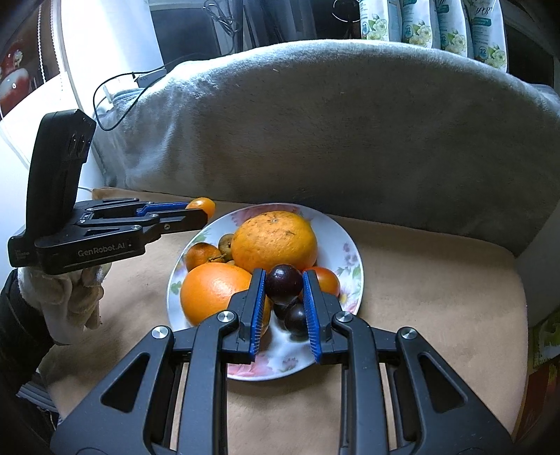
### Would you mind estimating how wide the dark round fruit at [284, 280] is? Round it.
2 centimeters

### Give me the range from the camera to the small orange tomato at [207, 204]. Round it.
19 centimeters

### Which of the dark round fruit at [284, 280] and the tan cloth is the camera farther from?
the tan cloth

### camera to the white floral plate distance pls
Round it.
13 centimeters

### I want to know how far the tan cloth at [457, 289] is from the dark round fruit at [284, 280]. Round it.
17 centimeters

